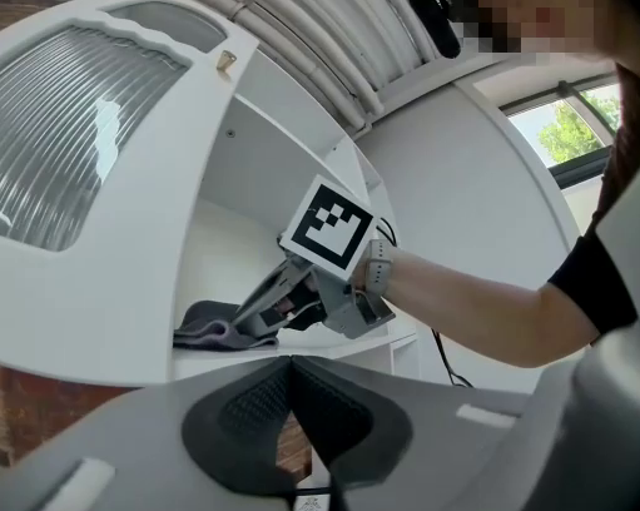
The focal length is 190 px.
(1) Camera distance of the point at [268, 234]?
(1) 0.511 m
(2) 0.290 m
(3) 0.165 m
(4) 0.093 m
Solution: 1
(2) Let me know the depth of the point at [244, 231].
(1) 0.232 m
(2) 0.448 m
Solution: 2
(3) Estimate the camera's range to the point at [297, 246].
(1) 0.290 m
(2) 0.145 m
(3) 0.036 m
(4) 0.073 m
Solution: 2
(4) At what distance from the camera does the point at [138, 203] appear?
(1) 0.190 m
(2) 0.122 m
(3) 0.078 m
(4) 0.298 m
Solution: 3
